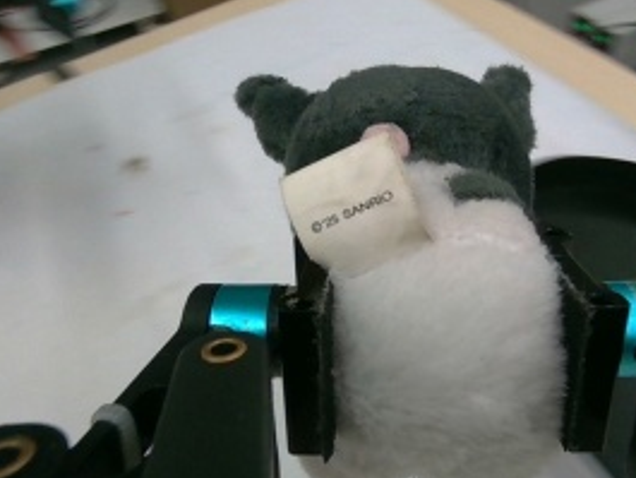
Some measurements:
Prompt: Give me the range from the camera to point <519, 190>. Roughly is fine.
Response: 10cm

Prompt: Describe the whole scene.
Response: A black robotic gripper with shiny blue parts holds a soft dark grey and white toy that has a cream fabric tag. Behind it is a white surface with a few faint marks and a light wood-coloured edge. A dark rounded object sits at the right, and the background is blurry.

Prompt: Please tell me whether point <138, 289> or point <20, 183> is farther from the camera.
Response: Point <20, 183>

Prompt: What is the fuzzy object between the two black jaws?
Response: A dark grey and white plush toy is between the jaws.

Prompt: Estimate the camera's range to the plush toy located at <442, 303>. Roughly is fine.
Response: 8cm

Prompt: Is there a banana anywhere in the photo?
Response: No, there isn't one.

